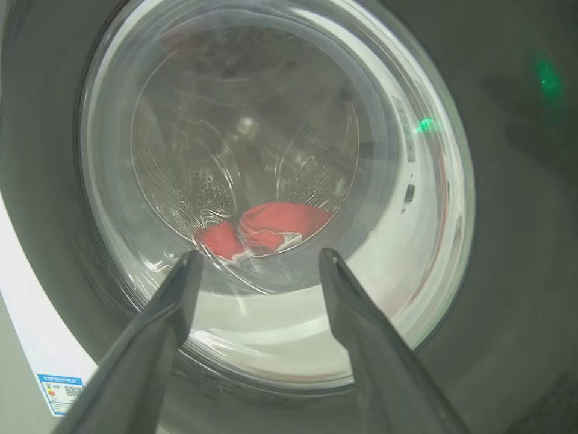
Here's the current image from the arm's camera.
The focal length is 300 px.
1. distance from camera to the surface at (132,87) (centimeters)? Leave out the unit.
27.0
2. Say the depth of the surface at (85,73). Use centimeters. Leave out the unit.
24.0
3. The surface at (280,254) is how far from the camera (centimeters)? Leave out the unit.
40.8
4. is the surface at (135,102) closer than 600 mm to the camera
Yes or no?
Yes.
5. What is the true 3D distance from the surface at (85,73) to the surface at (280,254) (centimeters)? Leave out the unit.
30.4
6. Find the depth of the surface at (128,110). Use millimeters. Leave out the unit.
281
